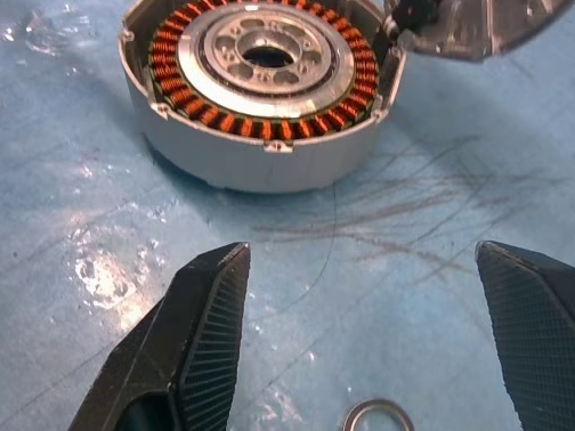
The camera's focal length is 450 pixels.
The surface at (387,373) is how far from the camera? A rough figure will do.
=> Depth: 0.14 m.
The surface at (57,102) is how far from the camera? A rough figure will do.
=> Depth: 0.18 m.
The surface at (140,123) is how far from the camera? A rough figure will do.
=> Depth: 0.16 m.
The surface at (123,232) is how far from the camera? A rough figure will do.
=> Depth: 0.15 m.
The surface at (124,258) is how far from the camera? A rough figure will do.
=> Depth: 0.15 m.
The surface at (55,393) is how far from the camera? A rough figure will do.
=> Depth: 0.12 m.
